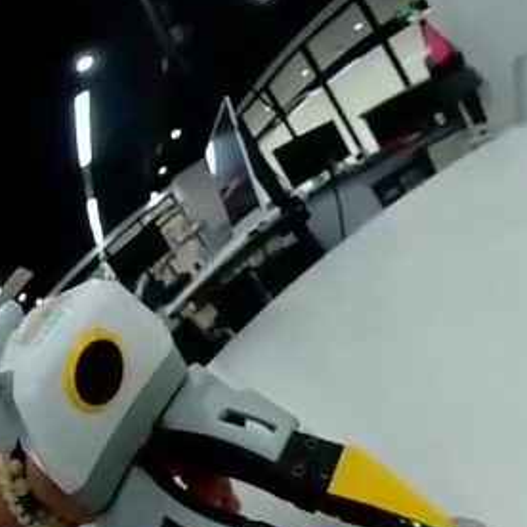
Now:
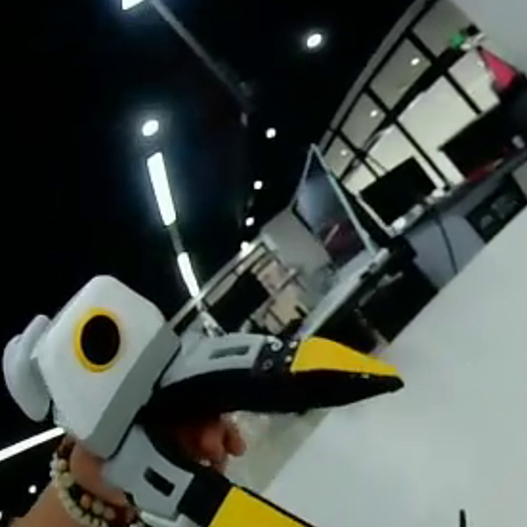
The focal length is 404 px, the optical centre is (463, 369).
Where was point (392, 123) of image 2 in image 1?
[320, 85]
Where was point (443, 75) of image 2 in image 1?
[382, 44]
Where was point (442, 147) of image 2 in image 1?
[363, 115]
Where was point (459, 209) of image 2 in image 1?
[367, 177]
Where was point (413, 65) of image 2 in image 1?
[355, 30]
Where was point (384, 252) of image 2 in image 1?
[276, 212]
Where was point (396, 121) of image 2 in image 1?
[325, 83]
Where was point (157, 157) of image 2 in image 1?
[84, 95]
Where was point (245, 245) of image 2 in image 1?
[154, 195]
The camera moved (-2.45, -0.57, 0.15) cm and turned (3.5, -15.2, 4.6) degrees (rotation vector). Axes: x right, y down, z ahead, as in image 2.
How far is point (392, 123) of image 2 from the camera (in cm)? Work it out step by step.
Match in image 1: (320, 85)
Lens distortion: too large to triangulate
Depth by eye ≈ 351.5 cm
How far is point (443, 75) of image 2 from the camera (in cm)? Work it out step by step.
Match in image 1: (382, 44)
Lens distortion: too large to triangulate
Depth by eye ≈ 282.6 cm
